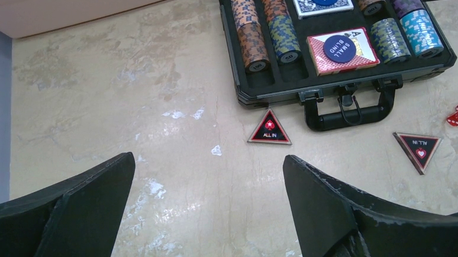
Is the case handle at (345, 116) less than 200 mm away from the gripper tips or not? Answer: No.
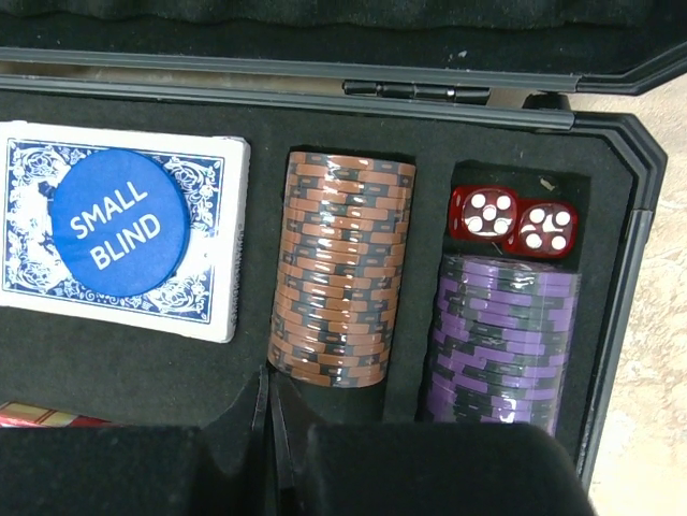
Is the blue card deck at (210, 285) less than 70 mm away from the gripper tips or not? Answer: Yes.
